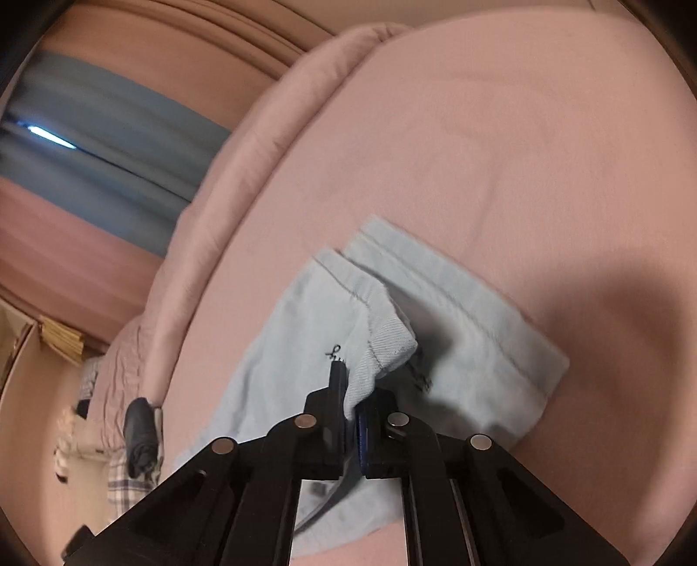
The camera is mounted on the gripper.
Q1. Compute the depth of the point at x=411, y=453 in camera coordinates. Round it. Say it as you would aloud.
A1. Six centimetres.

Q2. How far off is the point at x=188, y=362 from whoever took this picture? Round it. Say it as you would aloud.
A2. Forty-seven centimetres.

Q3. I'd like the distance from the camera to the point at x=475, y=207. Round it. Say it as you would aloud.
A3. Thirteen centimetres.

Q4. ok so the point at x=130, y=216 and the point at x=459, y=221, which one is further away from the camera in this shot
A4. The point at x=130, y=216.

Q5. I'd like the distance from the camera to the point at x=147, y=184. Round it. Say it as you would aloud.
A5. Ninety-five centimetres.

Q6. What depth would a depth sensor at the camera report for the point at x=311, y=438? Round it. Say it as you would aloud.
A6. Seven centimetres.

